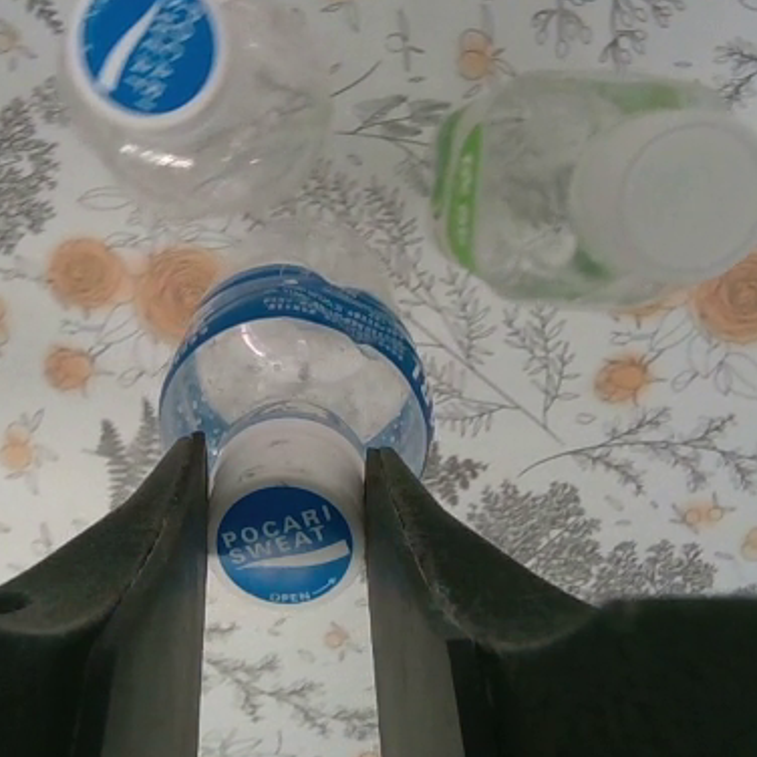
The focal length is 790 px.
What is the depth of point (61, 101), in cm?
29.8
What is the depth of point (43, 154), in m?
0.302
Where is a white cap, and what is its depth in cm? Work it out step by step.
Pixel: (671, 190)
Endpoints: (671, 111), (671, 282)
Size in the image = 282 − 111 = 171 px
Real size ≈ 3.1 cm
Distance from the camera = focal length × real size ÷ size in the image = 790 × 3.1 ÷ 171 = 14.3 cm
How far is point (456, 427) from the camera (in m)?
0.320
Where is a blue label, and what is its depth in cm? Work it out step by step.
Pixel: (147, 39)
Endpoints: (81, 43), (216, 43)
Size in the image = 216 − 81 = 135 px
Real size ≈ 2.4 cm
Distance from the camera = focal length × real size ÷ size in the image = 790 × 2.4 ÷ 135 = 14.0 cm
